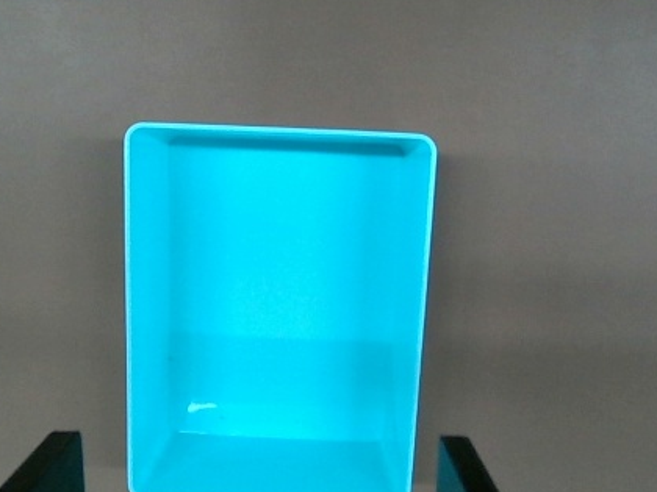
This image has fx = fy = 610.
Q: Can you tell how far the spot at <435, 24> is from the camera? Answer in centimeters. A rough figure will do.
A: Roughly 53 centimeters
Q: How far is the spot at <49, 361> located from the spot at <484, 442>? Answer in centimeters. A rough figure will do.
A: Roughly 43 centimeters
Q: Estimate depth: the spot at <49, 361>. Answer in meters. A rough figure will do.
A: Roughly 0.58 meters
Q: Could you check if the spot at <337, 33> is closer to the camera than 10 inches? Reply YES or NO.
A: NO
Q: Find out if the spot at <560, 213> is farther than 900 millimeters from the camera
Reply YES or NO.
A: NO
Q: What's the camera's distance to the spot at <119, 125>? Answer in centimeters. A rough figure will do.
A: Roughly 54 centimeters
